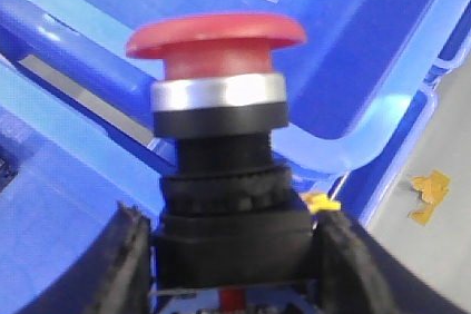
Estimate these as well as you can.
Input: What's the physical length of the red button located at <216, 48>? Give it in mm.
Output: around 37 millimeters
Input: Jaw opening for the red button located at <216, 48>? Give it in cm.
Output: around 1.2 centimeters
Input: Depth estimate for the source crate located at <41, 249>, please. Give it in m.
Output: around 0.373 meters
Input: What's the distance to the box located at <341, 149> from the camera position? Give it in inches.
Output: around 9.5 inches
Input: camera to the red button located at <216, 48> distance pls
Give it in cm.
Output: around 10.6 centimeters
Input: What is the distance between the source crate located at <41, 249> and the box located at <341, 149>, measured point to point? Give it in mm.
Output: around 233 millimeters
